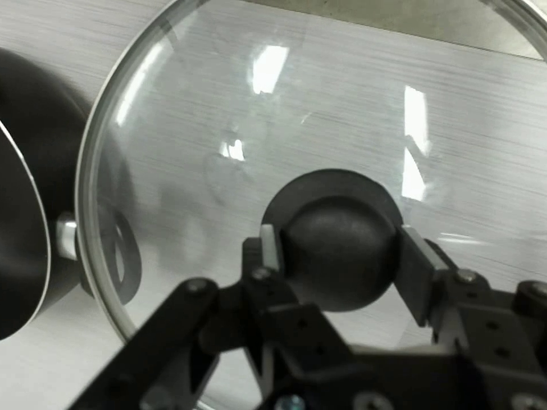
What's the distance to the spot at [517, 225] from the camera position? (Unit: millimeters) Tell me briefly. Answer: In this image, the depth of the spot at [517, 225] is roughly 305 mm.
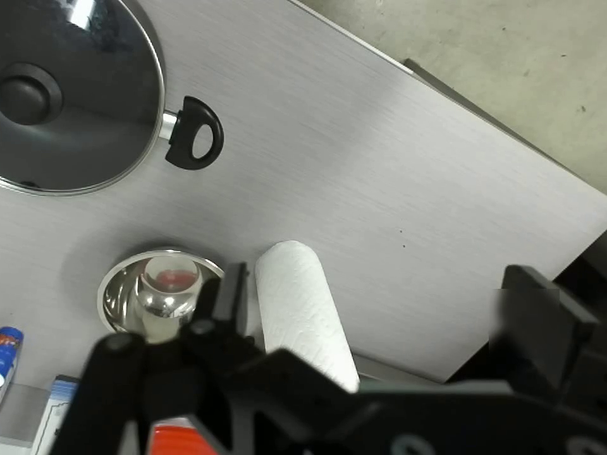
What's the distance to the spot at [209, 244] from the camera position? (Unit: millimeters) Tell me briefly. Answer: In this image, the depth of the spot at [209, 244] is roughly 650 mm.
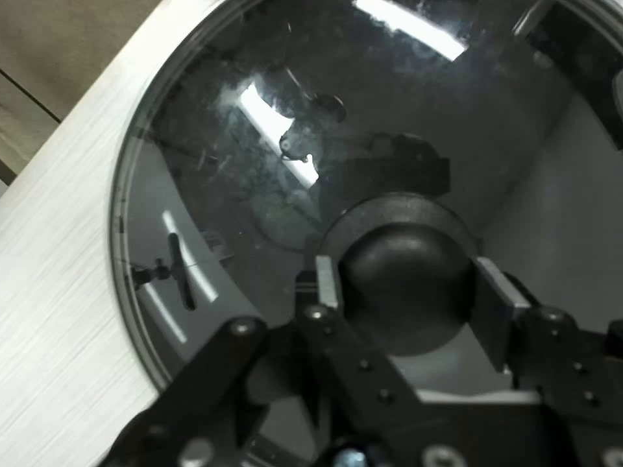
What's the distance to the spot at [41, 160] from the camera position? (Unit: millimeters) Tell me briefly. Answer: In this image, the depth of the spot at [41, 160] is roughly 303 mm.
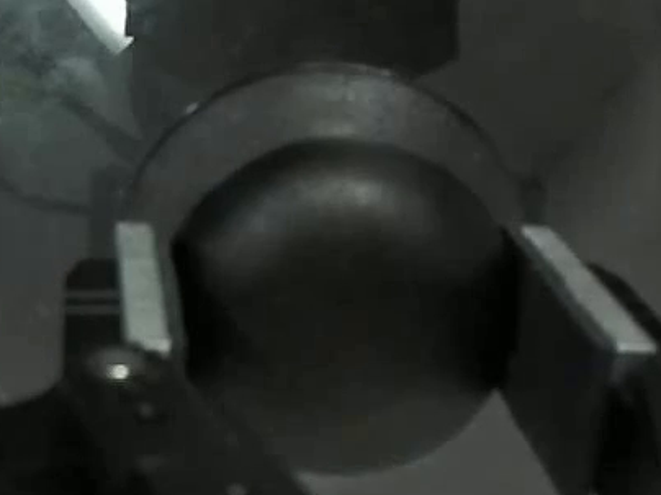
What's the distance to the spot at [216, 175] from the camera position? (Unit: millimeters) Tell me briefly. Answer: In this image, the depth of the spot at [216, 175] is roughly 163 mm.
